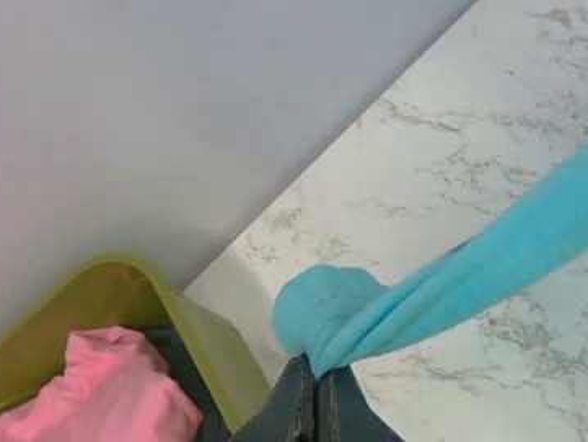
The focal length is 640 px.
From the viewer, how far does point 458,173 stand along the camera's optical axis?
0.62 meters

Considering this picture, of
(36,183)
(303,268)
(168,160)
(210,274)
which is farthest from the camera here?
(210,274)

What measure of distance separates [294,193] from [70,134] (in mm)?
250

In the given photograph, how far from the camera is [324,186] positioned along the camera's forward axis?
0.69 meters

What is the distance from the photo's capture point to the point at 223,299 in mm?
694

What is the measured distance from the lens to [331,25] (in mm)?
605

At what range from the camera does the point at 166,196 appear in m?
0.63

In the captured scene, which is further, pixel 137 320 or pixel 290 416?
pixel 137 320

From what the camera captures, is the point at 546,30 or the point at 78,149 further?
the point at 546,30

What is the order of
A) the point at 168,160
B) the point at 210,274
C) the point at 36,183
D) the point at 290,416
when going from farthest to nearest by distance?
the point at 210,274
the point at 168,160
the point at 36,183
the point at 290,416

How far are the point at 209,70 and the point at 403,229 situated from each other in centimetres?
23.2

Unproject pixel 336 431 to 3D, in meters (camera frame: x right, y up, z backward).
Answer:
(0.006, -0.032, -0.093)

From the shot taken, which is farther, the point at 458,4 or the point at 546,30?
the point at 458,4

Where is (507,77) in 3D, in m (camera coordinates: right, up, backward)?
(0.210, 0.140, -0.634)

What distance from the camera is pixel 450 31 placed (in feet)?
2.25

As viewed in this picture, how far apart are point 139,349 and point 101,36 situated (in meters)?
0.27

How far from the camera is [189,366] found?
60.1 centimetres

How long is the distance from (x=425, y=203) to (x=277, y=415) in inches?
21.32

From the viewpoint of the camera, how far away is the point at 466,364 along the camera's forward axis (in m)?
0.55

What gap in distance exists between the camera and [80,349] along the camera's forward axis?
2.001 ft

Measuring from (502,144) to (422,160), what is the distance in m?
0.08

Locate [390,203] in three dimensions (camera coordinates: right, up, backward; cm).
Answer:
(9.7, 1.7, -64.3)

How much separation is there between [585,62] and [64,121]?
18.37 inches
